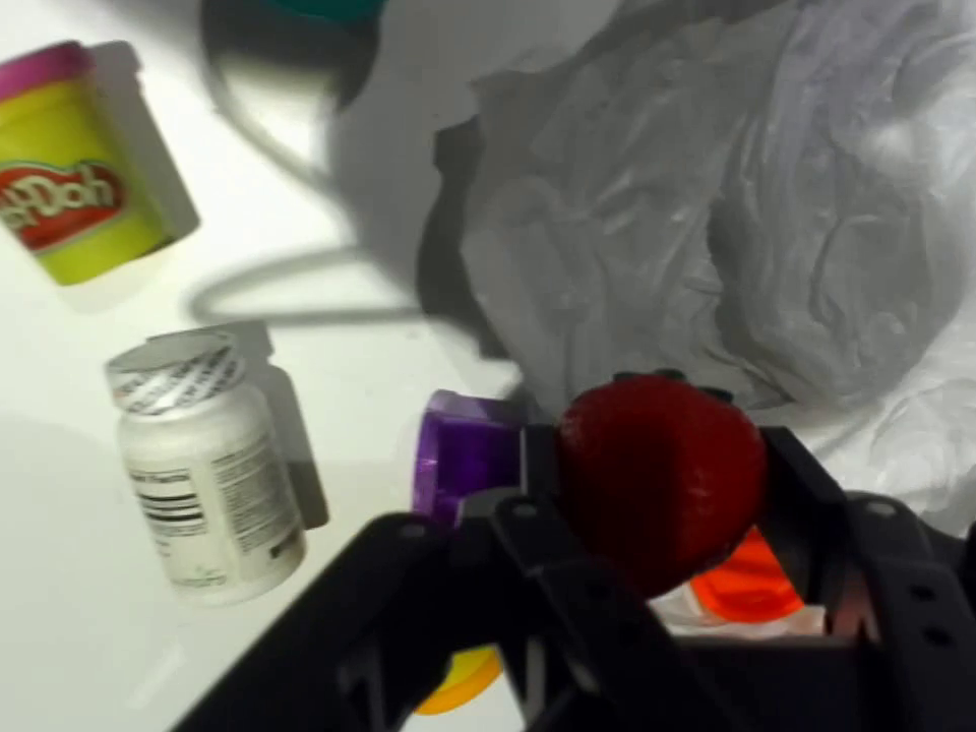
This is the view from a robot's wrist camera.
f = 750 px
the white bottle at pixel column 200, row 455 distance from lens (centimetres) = 24
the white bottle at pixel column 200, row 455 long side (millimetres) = 93
